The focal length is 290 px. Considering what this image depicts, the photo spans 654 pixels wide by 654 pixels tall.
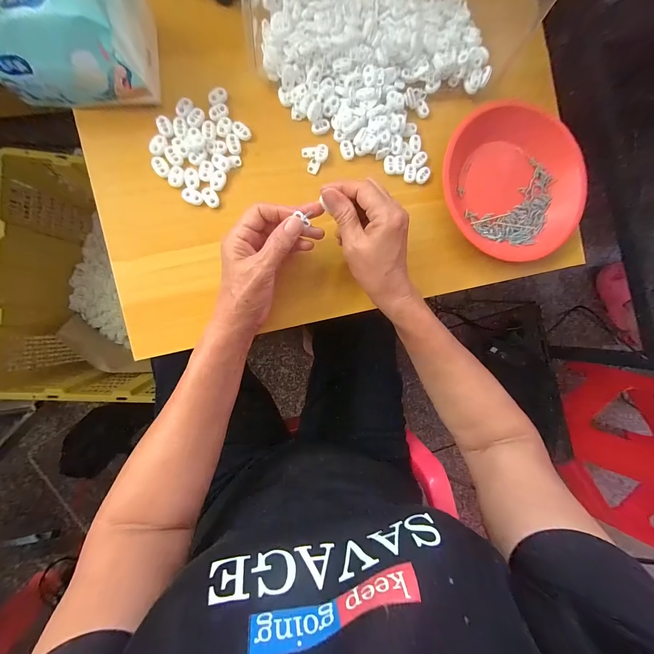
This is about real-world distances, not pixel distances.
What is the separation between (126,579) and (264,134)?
44.2cm

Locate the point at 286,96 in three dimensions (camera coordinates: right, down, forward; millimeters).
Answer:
(-47, -267, 337)

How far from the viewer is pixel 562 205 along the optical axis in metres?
0.39

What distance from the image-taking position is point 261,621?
17.6 centimetres

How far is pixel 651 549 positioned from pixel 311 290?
3.737 ft

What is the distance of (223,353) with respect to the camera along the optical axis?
0.963ft

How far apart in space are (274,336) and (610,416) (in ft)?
4.03

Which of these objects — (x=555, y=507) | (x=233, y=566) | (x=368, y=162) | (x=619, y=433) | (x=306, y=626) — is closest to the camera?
(x=306, y=626)

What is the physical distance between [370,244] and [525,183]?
27.7 cm

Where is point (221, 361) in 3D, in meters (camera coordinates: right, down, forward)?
(-0.106, 0.035, 0.293)

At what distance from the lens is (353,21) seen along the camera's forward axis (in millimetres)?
331

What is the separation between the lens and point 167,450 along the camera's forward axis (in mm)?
275

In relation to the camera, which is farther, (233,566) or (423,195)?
(423,195)

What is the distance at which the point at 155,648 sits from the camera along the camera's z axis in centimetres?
16.3

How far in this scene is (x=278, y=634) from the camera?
17.3cm

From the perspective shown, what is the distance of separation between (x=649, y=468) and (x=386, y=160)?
3.806 feet

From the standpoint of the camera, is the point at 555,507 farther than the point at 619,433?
No

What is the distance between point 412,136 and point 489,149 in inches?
4.19

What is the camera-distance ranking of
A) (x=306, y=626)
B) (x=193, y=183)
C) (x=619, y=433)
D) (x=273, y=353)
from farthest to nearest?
(x=619, y=433) > (x=273, y=353) > (x=193, y=183) > (x=306, y=626)

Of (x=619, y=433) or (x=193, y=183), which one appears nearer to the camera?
(x=193, y=183)

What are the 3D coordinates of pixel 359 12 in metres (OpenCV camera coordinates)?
(0.037, -0.362, 0.335)

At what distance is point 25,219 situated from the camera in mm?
609

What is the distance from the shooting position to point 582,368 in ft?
3.13
